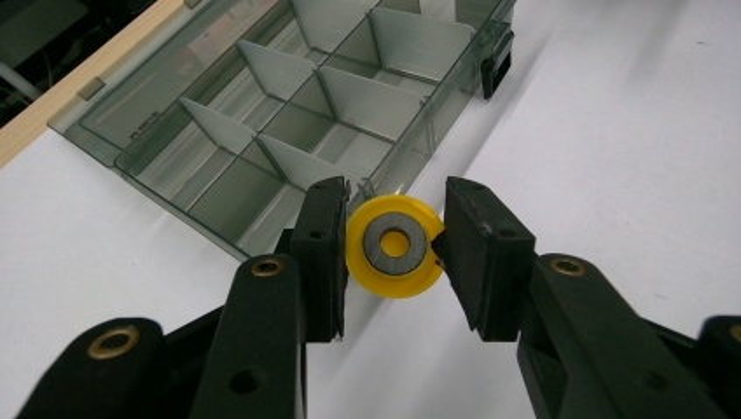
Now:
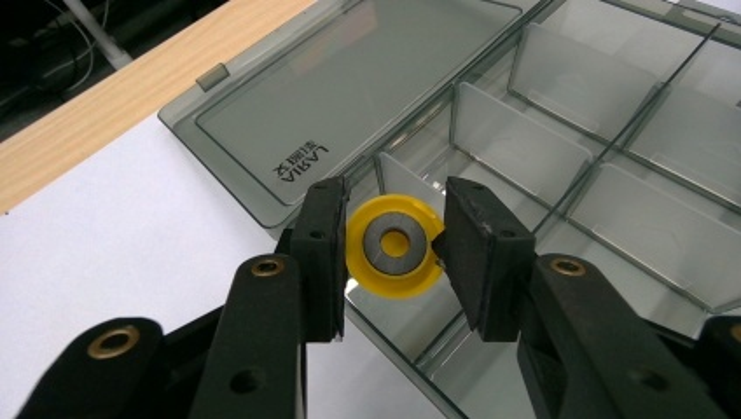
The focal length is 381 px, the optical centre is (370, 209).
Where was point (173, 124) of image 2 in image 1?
[64, 131]
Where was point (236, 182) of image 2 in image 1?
[112, 158]
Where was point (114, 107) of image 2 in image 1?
[25, 136]
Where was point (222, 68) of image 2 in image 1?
[98, 80]
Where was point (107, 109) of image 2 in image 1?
[20, 138]
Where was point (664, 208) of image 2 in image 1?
[362, 84]
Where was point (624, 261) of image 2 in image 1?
[381, 138]
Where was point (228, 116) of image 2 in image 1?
[106, 114]
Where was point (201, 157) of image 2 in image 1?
[87, 148]
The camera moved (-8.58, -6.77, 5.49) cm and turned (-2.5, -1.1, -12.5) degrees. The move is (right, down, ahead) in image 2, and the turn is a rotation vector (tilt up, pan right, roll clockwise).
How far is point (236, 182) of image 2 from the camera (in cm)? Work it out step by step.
Match in image 1: (112, 158)
Lens distortion: small
With the camera's turn undone = (112, 158) rotated by (2.5, 1.1, 12.5) degrees = (139, 88)
Parallax in x = 139 − 236 = -97 px
Pixels from centre = 139 − 370 = -231 px
Depth = (focal length × move right − pixels from centre × move ahead) ÷ parallax = (381 × (-8.58) − (-231) × 5.49) ÷ (-97) = (-3268.98 − (-1268.19)) ÷ (-97) = -2000.79 ÷ (-97) = 20.6 cm
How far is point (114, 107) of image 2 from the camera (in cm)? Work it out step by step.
Match in image 1: (25, 136)
Lens distortion: small
With the camera's turn undone = (25, 136) rotated by (2.5, 1.1, 12.5) degrees = (59, 48)
Parallax in y = 48 − 107 = -59 px
Pixels from centre = 48 − 209 = -161 px
Depth = (focal length × move down − pixels from centre × move ahead) ÷ parallax = (381 × (-6.77) − (-161) × 5.49) ÷ (-59) = (-2579.37 − (-883.89)) ÷ (-59) = -1695.48 ÷ (-59) = 28.7 cm
